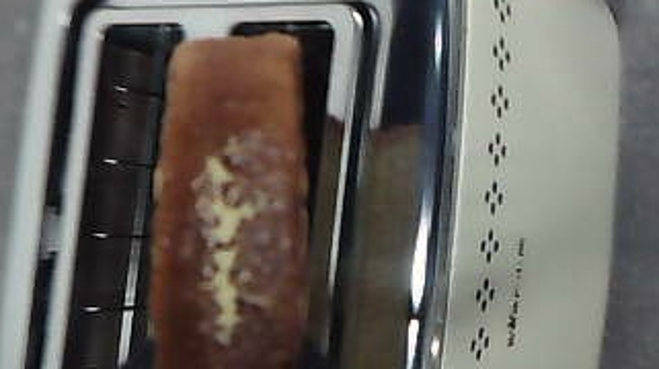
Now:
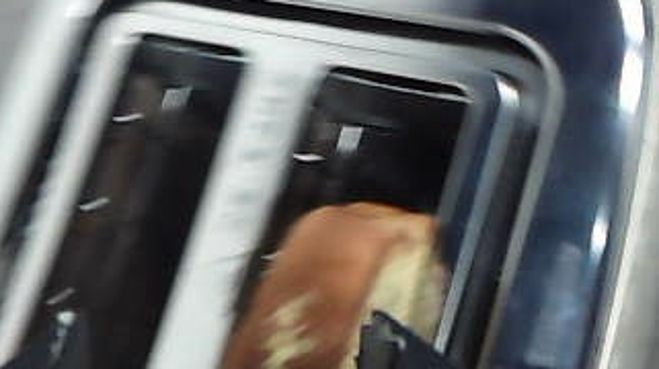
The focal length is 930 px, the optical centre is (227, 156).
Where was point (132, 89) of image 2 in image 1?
[125, 60]
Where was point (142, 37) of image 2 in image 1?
[109, 29]
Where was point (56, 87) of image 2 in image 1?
[64, 76]
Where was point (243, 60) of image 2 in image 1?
[181, 29]
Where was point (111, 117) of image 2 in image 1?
[109, 89]
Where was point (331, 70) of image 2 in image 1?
[237, 26]
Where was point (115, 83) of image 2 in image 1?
[105, 63]
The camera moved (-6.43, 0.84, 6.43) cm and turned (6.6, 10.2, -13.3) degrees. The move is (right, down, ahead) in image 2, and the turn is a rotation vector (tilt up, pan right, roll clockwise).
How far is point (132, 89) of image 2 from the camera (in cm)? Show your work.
Match in image 1: (125, 60)
Lens distortion: small
Corrected for the turn = (125, 60) rotated by (-6.6, -10.2, 13.3) degrees = (-32, 124)
Parallax in x = -32 - 132 = -164 px
Pixels from centre = -32 - 227 = -259 px
Depth = (focal length * move right - pixels from centre * move ahead) / parallax = (930 * (-6.43) - (-259) * 6.43) / (-164) = (-5979.9 - (-1665.37)) / (-164) = -4314.53 / (-164) = 26.3 cm
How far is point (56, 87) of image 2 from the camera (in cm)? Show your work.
Match in image 1: (64, 76)
Lens distortion: small
Corrected for the turn = (64, 76) rotated by (-6.6, -10.2, 13.3) degrees = (-100, 125)
Parallax in x = -100 - 56 = -156 px
Pixels from centre = -100 - 227 = -327 px
Depth = (focal length * move right - pixels from centre * move ahead) / parallax = (930 * (-6.43) - (-327) * 6.43) / (-156) = (-5979.9 - (-2102.61)) / (-156) = -3877.29 / (-156) = 24.9 cm
